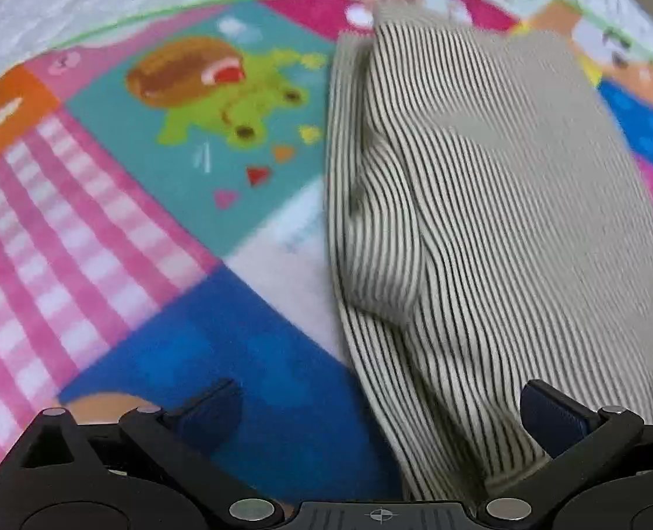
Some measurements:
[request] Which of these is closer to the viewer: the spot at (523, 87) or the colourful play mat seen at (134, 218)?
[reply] The colourful play mat seen at (134, 218)
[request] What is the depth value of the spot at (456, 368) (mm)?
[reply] 155mm
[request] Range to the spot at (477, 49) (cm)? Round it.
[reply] 25cm
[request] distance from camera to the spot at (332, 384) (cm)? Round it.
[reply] 17cm
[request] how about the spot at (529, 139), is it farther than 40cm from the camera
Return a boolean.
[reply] False
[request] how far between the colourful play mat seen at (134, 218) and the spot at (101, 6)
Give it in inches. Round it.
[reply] 9in
